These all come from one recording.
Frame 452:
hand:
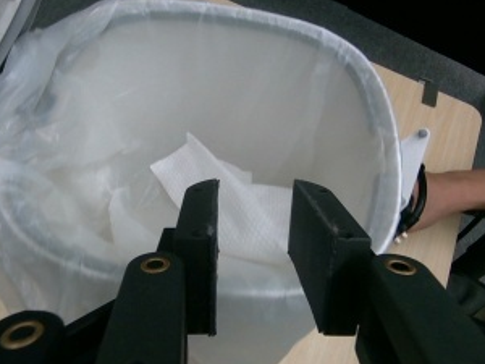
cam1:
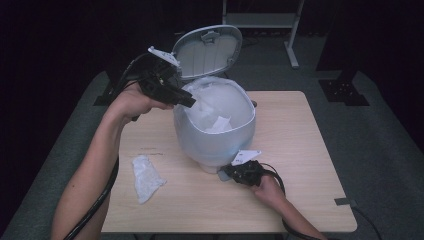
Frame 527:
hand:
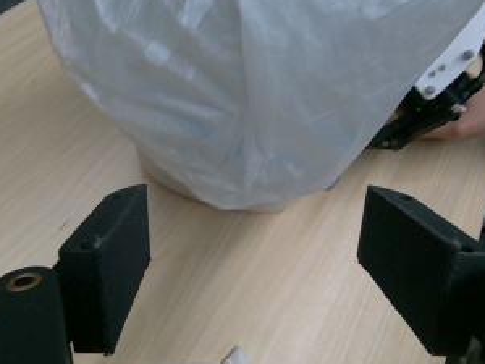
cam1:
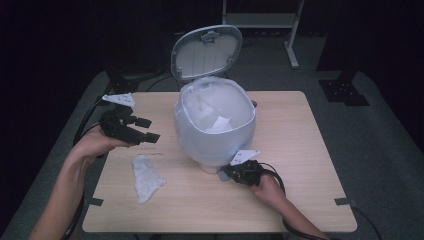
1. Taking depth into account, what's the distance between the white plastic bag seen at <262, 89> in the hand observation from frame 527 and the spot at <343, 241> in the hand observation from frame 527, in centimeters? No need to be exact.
24
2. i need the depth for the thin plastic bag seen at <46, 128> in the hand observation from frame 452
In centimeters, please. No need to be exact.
18
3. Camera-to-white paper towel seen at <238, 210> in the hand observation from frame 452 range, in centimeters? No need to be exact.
28
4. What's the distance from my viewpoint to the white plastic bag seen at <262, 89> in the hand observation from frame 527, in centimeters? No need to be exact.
16
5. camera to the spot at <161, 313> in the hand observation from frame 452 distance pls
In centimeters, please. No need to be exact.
6
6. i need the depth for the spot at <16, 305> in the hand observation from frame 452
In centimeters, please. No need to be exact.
16
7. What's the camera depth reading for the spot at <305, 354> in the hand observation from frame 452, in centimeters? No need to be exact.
36
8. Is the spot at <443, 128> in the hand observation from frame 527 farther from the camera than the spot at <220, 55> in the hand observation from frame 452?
yep
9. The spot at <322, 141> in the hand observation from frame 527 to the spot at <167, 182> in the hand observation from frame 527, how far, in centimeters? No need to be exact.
18
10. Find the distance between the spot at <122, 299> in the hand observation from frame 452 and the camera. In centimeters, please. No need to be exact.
6
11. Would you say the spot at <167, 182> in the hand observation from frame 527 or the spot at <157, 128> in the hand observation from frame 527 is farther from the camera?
spot at <167, 182> in the hand observation from frame 527
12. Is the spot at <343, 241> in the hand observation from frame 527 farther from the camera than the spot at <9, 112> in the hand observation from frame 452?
yep
